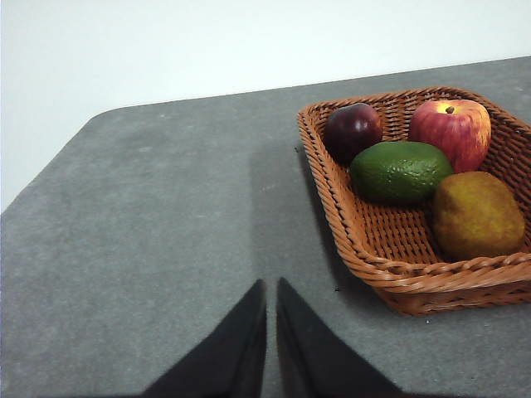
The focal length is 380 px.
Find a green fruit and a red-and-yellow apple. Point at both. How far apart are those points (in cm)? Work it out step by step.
Green fruit: at (401, 171), depth ≈ 31.0 cm
Red-and-yellow apple: at (452, 128), depth ≈ 32.6 cm
Difference in the image plane ≈ 6.2 cm
Depth difference = 32.6 − 31.0 = 1.6 cm
Straight-line distance = √(difference in the image plane² + depth difference²) = √(6.2² + 1.6²) = 6.4 cm
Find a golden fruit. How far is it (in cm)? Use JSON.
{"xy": [476, 214], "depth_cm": 25.9}
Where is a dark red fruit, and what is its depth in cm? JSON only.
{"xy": [352, 129], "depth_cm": 37.7}
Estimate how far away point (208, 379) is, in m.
0.07
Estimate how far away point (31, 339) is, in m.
0.27
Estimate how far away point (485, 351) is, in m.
0.23
